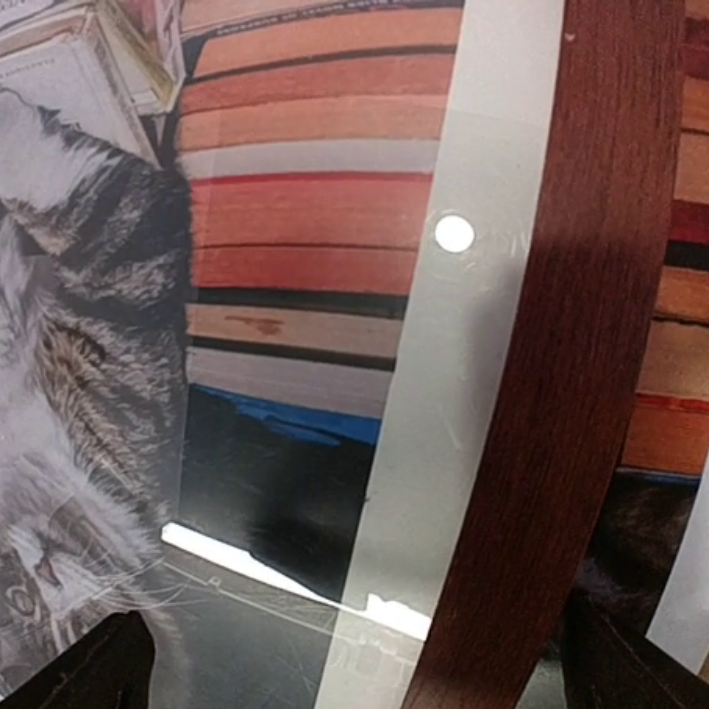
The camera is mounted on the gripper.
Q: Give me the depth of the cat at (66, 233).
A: 12.4 cm.
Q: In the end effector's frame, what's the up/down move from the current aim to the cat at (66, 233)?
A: Up: 6.7 cm.
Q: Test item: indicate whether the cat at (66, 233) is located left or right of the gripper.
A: Left.
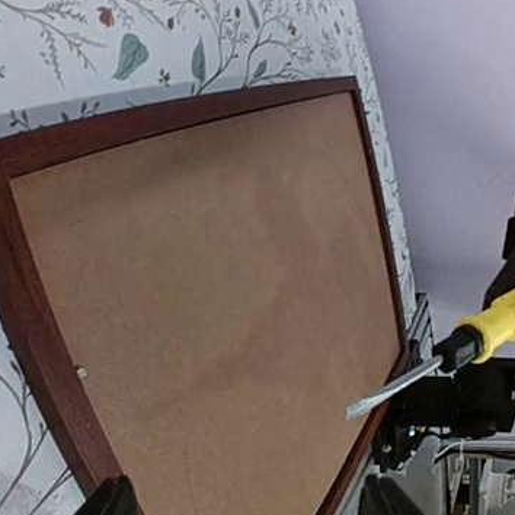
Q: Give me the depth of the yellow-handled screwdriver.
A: 16.9 cm.
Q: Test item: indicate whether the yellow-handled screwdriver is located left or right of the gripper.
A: Right.
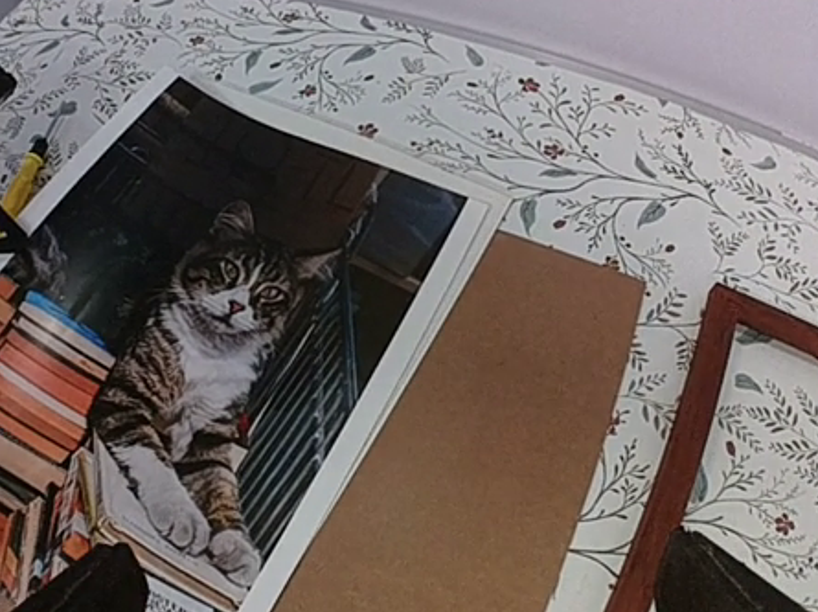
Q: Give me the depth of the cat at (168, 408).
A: 37.3 cm.
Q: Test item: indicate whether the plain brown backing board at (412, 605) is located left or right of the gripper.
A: Right.
